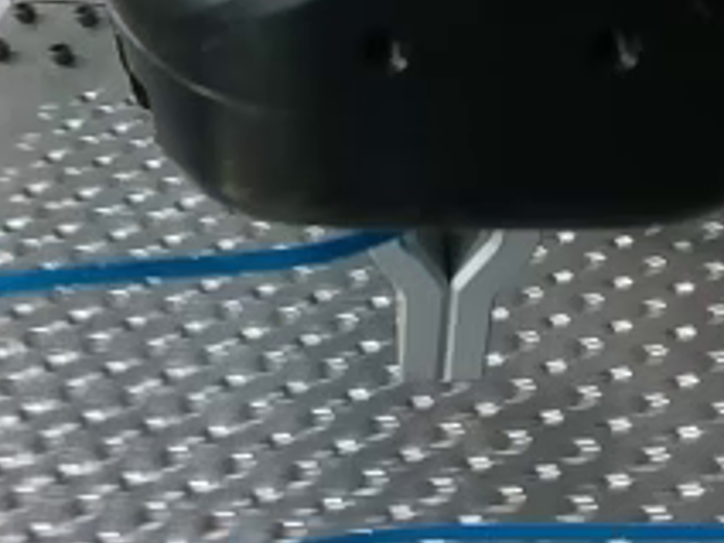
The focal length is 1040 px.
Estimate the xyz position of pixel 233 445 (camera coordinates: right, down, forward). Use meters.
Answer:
(-0.039, 0.053, 0.313)

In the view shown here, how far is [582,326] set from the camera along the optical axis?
13.40 inches

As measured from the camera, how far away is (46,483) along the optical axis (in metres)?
0.307

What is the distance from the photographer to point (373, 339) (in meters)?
0.340

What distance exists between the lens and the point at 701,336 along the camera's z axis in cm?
33.5

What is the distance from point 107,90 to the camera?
44.3 cm

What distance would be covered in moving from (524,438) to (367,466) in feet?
0.158

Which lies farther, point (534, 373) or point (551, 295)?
point (551, 295)

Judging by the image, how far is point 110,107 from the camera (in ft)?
1.425

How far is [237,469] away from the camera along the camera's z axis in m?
0.309

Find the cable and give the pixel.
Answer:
[141,271]

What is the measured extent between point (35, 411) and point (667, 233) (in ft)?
0.732

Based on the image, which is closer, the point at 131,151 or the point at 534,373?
the point at 534,373

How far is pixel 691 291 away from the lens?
1.149ft

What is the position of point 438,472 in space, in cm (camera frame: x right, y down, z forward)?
(2.3, 5.9, 30.3)

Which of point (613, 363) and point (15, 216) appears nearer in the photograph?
point (613, 363)

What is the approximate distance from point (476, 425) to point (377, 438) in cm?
3.0

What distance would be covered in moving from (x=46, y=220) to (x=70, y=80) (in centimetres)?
8.9
